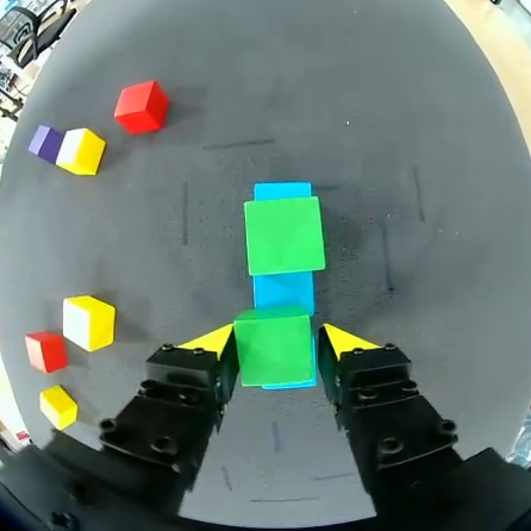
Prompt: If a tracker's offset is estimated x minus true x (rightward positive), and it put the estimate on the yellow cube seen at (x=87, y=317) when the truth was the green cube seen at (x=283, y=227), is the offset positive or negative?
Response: Negative.

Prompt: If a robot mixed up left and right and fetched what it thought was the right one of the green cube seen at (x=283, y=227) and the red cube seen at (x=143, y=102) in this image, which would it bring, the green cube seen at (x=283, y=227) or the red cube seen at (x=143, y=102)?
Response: The red cube.

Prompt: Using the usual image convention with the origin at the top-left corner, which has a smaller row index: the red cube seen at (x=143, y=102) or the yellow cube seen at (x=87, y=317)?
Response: The red cube.

